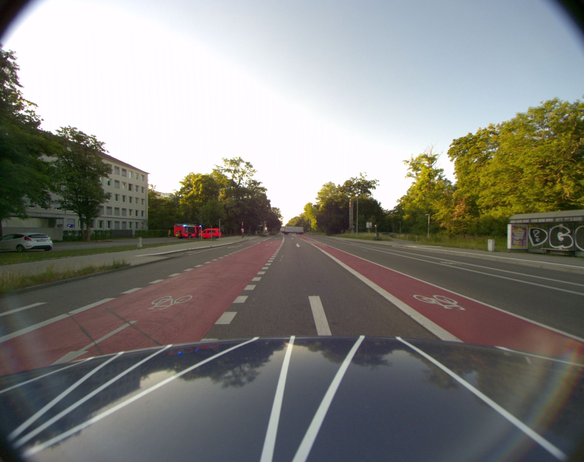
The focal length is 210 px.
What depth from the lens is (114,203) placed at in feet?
156

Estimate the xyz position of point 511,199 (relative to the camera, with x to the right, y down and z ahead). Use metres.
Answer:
(25.17, -3.94, 23.65)

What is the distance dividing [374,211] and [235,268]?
5965 cm

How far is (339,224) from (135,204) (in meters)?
57.0

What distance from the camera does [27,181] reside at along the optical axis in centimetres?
1346

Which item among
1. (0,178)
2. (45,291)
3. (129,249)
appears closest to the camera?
(45,291)

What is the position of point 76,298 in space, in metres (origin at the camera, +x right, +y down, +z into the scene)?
(-5.94, 1.77, 5.62)

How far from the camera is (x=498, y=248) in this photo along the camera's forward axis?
1721cm

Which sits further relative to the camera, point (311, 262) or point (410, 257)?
point (410, 257)

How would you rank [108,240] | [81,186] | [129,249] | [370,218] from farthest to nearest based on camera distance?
[370,218] > [108,240] > [81,186] > [129,249]

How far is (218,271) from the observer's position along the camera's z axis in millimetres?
8897

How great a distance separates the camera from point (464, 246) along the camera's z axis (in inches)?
773

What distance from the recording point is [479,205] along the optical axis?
29.7 m

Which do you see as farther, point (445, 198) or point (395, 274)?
point (445, 198)

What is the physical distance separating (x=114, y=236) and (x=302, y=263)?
44.0 metres

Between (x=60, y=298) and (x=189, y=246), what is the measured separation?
16848mm

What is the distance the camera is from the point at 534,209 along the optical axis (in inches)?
884

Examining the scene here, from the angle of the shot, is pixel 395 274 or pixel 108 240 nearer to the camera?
pixel 395 274

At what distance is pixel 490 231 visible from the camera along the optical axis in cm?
2497

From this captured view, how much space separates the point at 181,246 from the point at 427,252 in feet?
75.4

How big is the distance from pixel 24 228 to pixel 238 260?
34307 millimetres

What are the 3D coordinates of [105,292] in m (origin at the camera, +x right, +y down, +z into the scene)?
(-5.50, 1.74, 5.99)

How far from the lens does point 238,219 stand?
54.4 m
